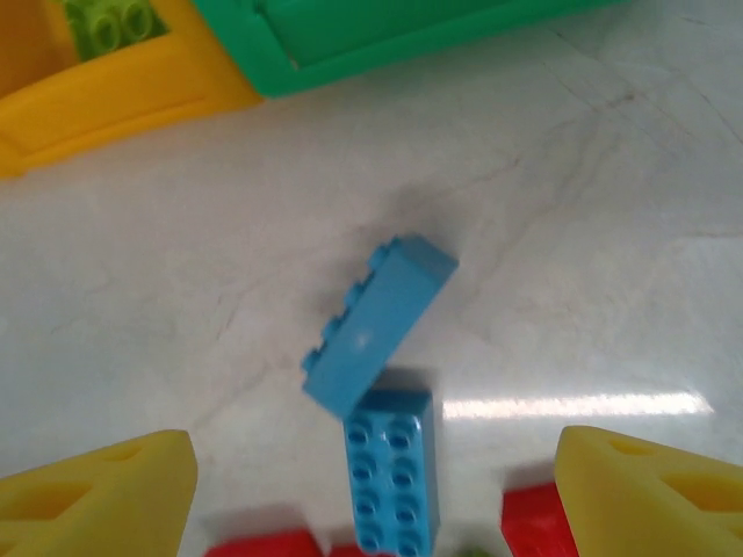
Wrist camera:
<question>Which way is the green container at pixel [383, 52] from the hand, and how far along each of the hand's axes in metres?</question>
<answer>0.003 m to the right, 0.073 m up, 0.071 m forward</answer>
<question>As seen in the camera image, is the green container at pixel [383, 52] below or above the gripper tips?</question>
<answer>above</answer>
